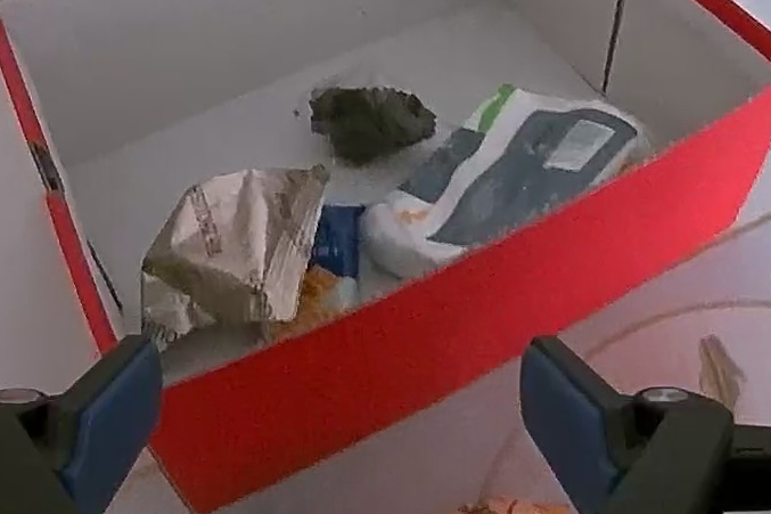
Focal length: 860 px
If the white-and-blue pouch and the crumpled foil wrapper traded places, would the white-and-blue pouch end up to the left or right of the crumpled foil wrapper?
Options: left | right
left

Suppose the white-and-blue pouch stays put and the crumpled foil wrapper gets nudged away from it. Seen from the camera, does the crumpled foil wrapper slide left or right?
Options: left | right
left

